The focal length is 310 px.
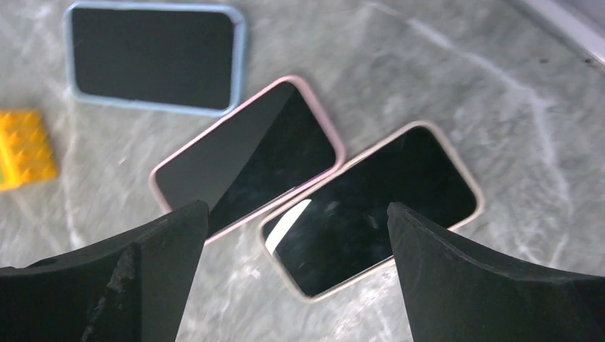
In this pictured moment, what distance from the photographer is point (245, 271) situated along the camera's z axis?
0.26 meters

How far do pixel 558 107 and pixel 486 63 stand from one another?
0.168ft

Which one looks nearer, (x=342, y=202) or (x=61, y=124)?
(x=342, y=202)

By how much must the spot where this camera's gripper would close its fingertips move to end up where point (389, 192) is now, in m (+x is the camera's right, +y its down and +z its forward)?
(0.061, -0.003, 0.063)

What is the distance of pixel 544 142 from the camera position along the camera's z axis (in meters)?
0.19

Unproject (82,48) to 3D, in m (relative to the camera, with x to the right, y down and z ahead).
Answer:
(-0.181, -0.098, 0.246)

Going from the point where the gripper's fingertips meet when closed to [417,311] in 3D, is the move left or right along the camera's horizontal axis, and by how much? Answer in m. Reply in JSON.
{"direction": "right", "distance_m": 0.044}

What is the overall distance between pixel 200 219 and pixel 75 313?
0.242 ft

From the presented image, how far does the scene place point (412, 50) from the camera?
0.20m

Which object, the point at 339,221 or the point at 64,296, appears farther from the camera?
the point at 339,221

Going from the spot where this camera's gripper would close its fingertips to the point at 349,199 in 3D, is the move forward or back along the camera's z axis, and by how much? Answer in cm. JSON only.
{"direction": "forward", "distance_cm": 7.1}

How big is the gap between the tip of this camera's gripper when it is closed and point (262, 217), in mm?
104

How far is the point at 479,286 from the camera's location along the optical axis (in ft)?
0.23

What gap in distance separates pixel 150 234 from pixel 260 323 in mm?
199

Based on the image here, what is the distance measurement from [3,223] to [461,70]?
0.45 m

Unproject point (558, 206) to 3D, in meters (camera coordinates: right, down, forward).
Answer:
(0.162, 0.024, 0.198)

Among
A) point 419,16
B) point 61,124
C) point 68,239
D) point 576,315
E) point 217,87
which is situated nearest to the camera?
point 576,315

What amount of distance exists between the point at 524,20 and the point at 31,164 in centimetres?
39.0

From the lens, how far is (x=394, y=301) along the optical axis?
0.766 ft

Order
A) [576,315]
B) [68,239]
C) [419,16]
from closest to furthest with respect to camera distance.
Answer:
[576,315], [419,16], [68,239]

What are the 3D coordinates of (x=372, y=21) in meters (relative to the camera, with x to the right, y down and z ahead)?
(0.043, -0.098, 0.205)

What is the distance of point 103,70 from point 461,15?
0.27 metres

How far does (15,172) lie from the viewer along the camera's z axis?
256 mm

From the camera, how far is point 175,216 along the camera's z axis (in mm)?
119

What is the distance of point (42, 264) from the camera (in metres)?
0.08

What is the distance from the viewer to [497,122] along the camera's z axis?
0.20 m

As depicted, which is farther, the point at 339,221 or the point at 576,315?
the point at 339,221
